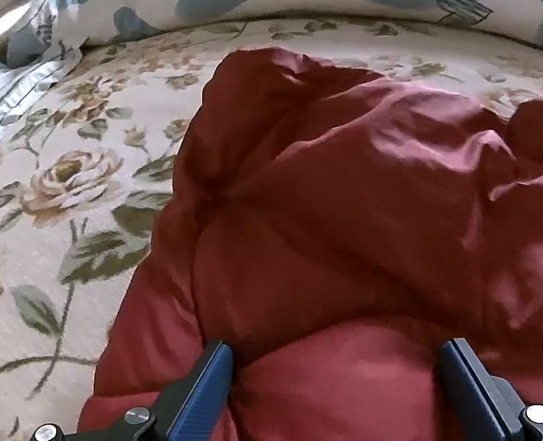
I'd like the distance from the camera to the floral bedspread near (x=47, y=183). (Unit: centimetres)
28.1 centimetres or so.
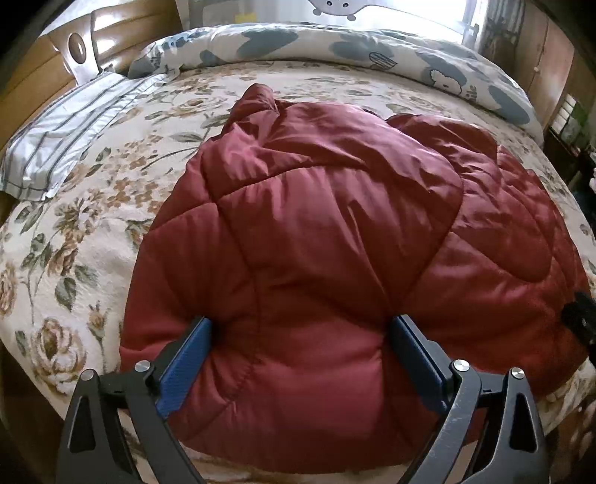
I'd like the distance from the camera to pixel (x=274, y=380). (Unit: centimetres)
9.1 centimetres or so.
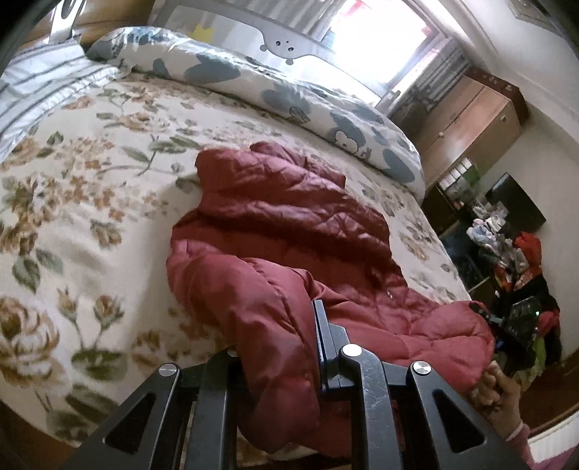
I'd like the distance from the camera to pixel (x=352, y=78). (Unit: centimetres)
136.6 centimetres or so.
